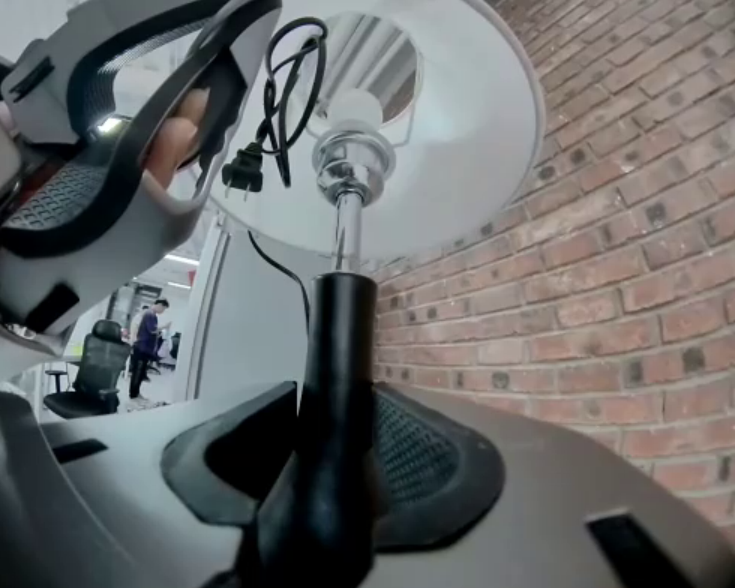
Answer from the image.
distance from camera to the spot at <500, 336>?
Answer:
Roughly 47.7 centimetres.
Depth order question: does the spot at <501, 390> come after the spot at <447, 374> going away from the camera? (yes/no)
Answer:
no
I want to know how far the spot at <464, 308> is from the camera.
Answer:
It's roughly 56.9 centimetres from the lens.
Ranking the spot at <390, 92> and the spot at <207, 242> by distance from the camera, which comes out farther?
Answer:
The spot at <390, 92> is further away.
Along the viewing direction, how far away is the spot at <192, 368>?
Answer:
The spot at <192, 368> sits about 44.5 centimetres away.
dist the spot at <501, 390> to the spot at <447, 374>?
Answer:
Best guess: 14.8 centimetres.
